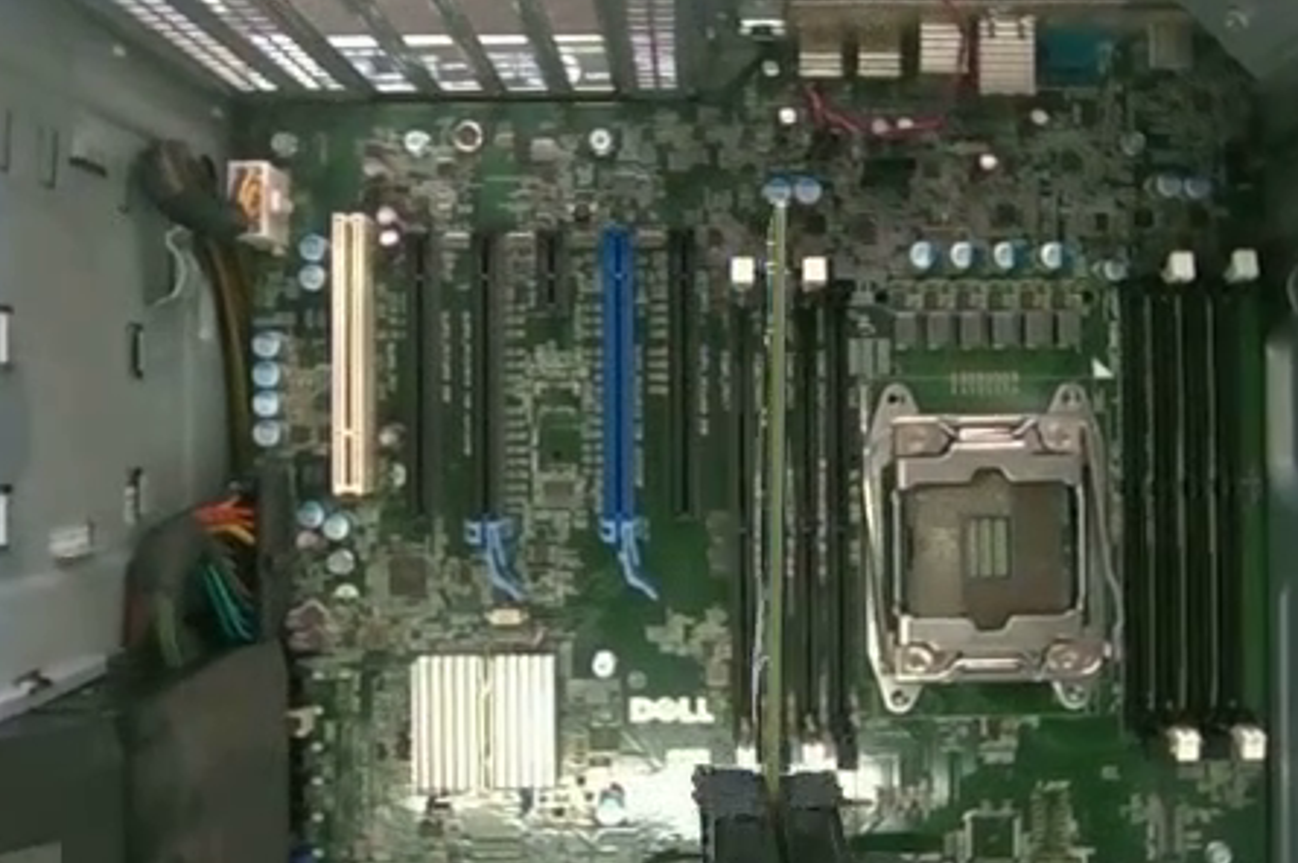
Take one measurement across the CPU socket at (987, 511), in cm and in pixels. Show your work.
Real span ≈ 8.3 cm
Edges: (986, 419), (991, 681)
Apparent span = √((991 − 986)² + (681 − 419)²) = 262 px
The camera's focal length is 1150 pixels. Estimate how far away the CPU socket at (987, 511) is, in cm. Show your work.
Depth = focal length × real span ÷ apparent span = 1150 × 8.3 ÷ 262 = 36.4 cm
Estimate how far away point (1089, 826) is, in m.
0.366
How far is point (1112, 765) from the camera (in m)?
0.367
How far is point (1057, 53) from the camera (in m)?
0.362
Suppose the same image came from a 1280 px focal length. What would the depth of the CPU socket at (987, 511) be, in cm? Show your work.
Depth = focal length × real span ÷ apparent span = 1280 × 8.3 ÷ 262 = 40.5 cm
